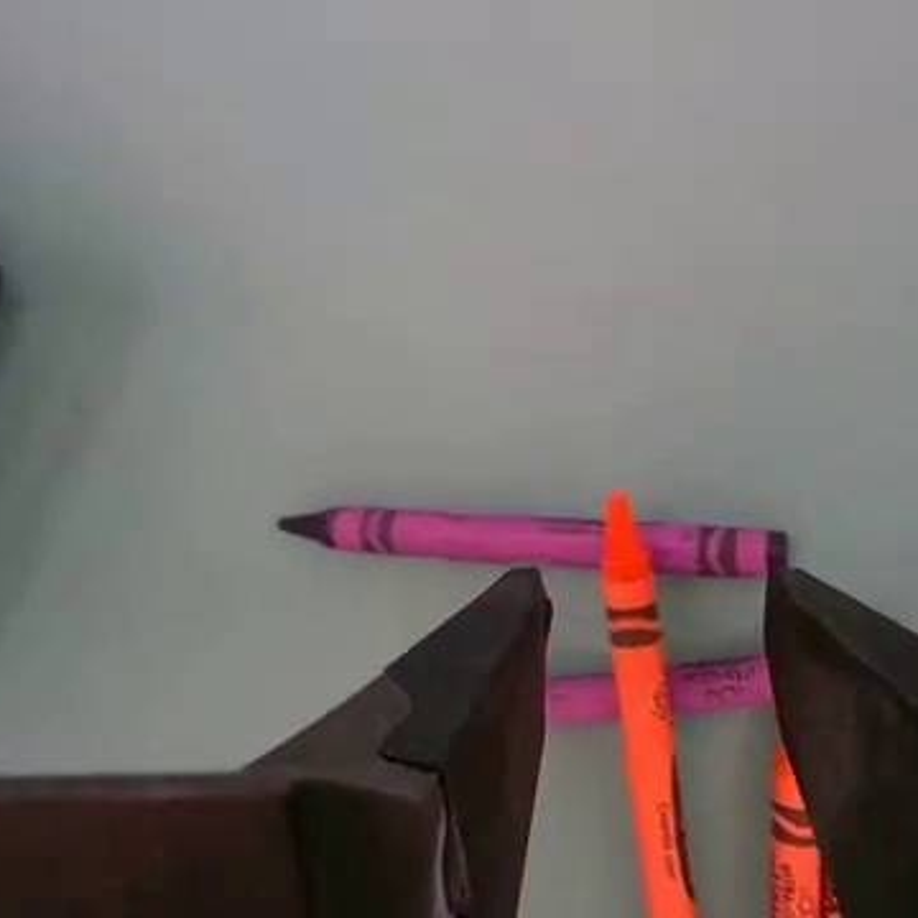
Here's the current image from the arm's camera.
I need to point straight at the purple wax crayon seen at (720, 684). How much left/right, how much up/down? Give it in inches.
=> Correction is 0.6 inches to the right and 1.1 inches down.
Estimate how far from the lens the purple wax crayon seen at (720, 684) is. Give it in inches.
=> I'd estimate 5.5 inches.
